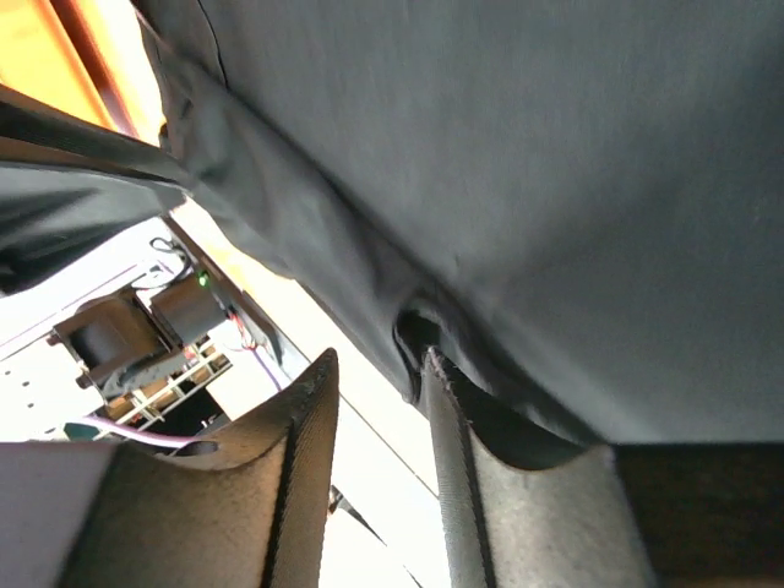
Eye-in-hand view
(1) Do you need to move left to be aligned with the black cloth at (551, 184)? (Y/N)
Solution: N.
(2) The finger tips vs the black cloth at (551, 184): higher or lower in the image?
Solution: Lower.
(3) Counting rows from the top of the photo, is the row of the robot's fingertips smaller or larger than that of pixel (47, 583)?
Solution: Smaller.
